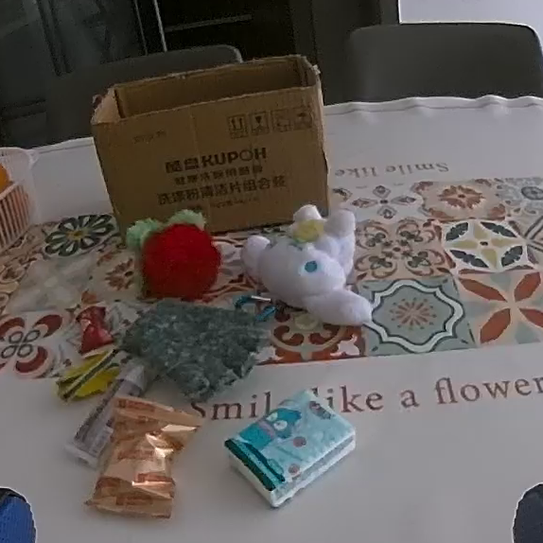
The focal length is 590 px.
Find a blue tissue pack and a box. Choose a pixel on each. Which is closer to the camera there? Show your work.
Blue tissue pack: at (302, 437), depth ≈ 37.6 cm
Box: at (228, 142), depth ≈ 56.0 cm
Compare the depths: 37.6 < 56.0
Closer: blue tissue pack
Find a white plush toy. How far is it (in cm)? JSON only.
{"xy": [302, 271], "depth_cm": 48.5}
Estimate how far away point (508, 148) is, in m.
0.729
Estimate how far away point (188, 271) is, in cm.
52.7
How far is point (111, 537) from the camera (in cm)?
36.2
